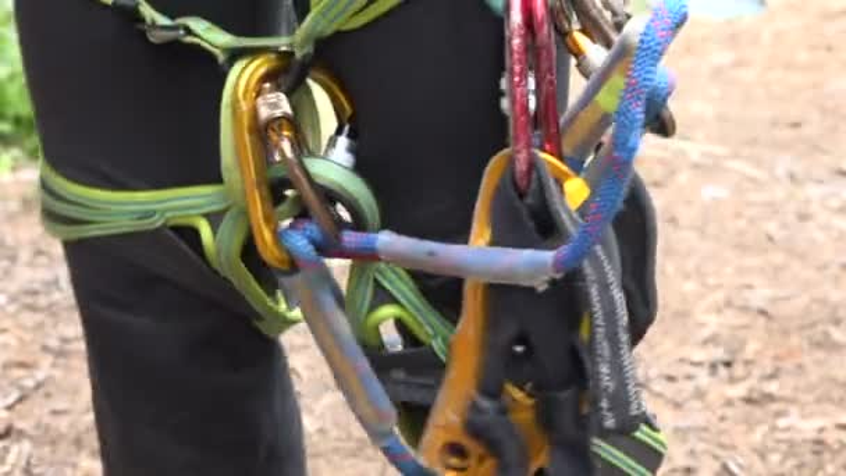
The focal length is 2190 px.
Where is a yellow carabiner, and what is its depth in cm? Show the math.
Position in the image: (256, 145)
Edges: (259, 254), (278, 53)
Size in the image = √((278 − 259)² + (254 − 53)²) = 202 px
True size ≈ 10.8 cm
Distance = focal length × true size ÷ size in the image = 2190 × 10.8 ÷ 202 = 117.1 cm
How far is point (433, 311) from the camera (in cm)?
118.9
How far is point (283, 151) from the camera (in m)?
1.163
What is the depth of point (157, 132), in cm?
120.5
